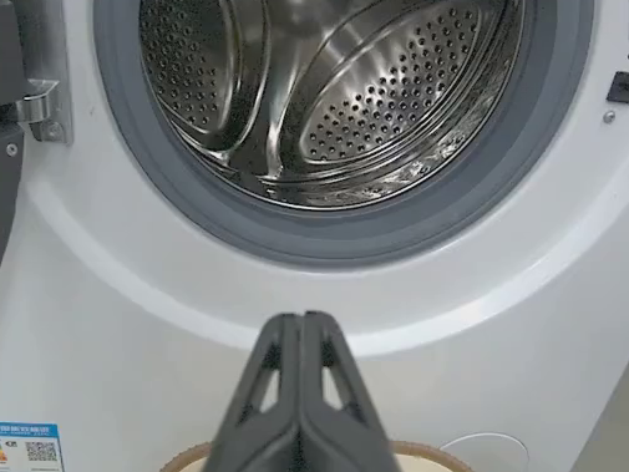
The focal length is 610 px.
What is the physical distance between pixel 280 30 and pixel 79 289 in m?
0.441

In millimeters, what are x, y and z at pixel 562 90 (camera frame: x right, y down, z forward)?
(177, -104, 446)

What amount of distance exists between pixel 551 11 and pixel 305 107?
0.424m

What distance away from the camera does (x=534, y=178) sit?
18.84 inches

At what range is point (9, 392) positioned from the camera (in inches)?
20.04

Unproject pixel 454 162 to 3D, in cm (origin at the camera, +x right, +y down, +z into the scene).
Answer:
(11.2, -5.8, 50.1)

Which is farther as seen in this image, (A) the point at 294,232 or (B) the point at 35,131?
(A) the point at 294,232

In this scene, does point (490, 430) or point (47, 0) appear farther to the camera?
point (490, 430)

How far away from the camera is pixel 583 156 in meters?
0.471

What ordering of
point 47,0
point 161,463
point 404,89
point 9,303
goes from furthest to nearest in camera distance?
1. point 404,89
2. point 161,463
3. point 9,303
4. point 47,0

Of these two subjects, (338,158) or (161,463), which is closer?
(161,463)

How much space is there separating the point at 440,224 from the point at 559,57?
146 millimetres

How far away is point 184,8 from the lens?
0.732m

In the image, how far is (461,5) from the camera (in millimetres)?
763

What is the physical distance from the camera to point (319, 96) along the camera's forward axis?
80.7cm

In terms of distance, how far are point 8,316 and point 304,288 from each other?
0.772 feet

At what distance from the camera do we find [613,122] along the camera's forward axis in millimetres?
460

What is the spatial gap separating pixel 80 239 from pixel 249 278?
0.133 meters

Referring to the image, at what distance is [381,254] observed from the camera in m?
0.498

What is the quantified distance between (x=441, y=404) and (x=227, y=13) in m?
0.515

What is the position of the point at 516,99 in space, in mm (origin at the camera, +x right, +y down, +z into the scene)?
(153, -103, 473)

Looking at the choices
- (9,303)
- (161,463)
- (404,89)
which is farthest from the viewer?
(404,89)

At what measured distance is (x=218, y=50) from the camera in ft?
2.524
